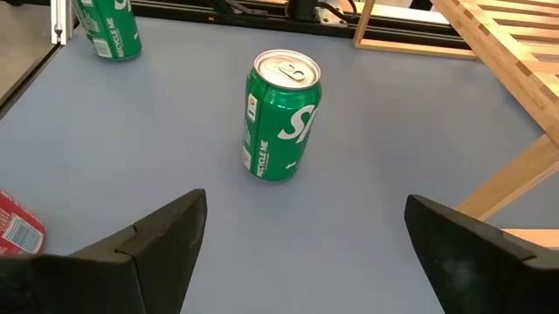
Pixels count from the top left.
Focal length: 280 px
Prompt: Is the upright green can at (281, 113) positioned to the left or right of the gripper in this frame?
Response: Left

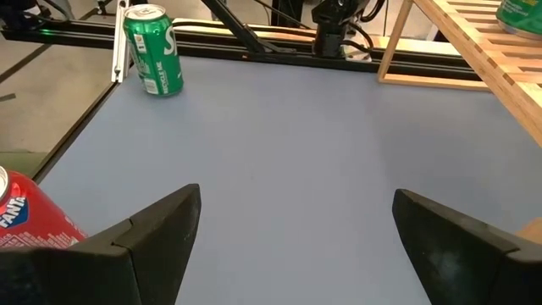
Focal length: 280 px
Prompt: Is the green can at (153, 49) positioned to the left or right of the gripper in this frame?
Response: Left

